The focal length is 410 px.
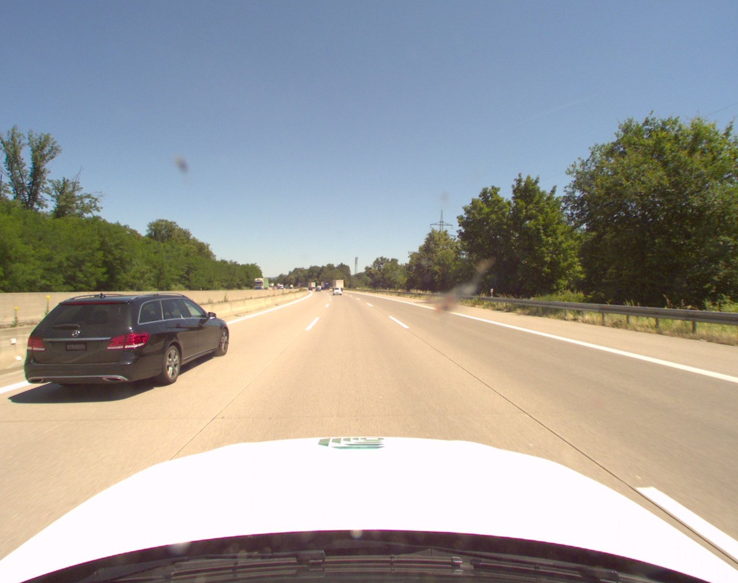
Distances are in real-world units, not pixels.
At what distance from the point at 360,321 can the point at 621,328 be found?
32.1 feet

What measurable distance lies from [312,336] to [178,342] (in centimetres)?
616

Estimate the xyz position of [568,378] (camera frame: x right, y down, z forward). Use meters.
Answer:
(3.17, 1.37, 6.73)

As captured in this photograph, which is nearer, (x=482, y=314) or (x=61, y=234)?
(x=482, y=314)

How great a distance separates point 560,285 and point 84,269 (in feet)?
157

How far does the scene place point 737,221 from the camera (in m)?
17.7

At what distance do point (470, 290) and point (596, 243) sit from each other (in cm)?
2197

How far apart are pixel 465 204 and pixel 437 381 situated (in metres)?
32.9

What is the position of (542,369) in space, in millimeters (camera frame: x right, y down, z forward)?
(3052, 1360, 7424)

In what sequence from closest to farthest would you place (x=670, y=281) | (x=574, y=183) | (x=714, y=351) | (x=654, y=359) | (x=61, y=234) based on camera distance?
(x=654, y=359) < (x=714, y=351) < (x=670, y=281) < (x=574, y=183) < (x=61, y=234)

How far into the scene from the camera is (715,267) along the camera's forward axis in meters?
17.6

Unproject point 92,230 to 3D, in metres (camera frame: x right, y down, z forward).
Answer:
(-32.96, -7.16, 46.14)

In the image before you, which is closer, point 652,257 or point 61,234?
point 652,257

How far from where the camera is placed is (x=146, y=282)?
61.8 metres

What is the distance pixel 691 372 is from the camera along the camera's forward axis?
708 centimetres

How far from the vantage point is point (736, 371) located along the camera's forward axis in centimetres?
717

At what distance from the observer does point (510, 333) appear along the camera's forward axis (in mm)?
12774

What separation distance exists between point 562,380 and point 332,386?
360 cm

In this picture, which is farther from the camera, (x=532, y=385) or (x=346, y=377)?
(x=346, y=377)

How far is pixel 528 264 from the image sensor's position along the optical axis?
1281 inches

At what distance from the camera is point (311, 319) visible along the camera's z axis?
1969 centimetres

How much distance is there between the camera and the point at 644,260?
20587 mm

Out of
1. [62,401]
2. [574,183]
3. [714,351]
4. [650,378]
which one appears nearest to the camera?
[62,401]
